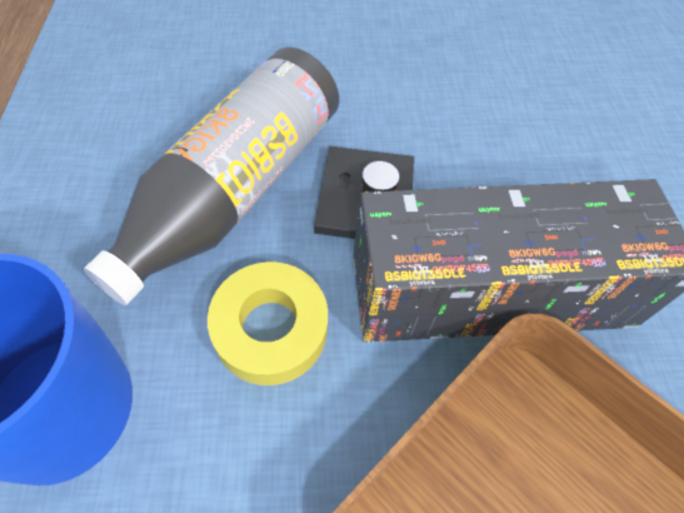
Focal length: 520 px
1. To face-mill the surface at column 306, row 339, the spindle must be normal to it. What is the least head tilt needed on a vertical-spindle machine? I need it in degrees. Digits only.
0
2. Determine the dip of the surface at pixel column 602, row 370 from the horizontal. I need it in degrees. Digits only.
90
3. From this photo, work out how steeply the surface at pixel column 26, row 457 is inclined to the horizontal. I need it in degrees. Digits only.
89
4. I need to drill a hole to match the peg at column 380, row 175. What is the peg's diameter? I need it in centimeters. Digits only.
2.3
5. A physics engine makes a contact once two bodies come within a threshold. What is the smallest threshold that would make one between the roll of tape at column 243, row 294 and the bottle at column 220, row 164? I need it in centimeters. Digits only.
2.1
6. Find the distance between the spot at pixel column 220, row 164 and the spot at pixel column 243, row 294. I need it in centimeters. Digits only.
7.5
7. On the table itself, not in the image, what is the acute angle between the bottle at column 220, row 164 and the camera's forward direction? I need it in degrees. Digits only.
27
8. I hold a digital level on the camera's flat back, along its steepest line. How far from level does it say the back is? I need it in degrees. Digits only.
30
